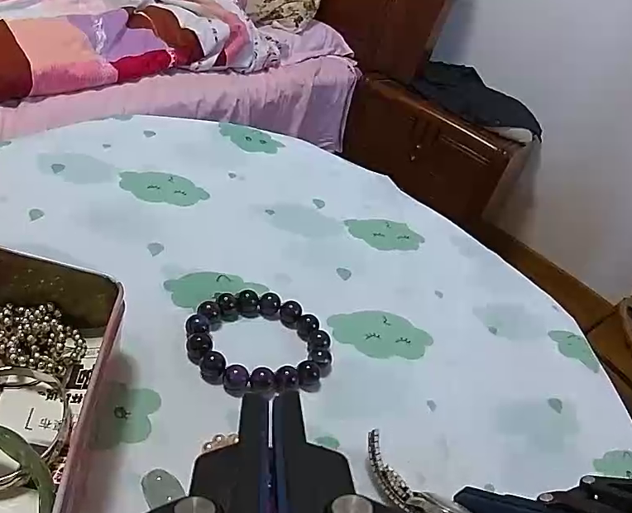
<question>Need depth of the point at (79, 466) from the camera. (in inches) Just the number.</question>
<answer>6.4</answer>
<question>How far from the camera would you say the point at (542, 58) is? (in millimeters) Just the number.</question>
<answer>1520</answer>
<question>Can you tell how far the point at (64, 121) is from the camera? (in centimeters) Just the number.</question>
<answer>79.2</answer>
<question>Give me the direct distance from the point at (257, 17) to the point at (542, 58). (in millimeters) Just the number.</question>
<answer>953</answer>
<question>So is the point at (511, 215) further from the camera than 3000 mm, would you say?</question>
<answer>Nope.</answer>
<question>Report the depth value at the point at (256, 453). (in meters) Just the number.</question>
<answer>0.094</answer>
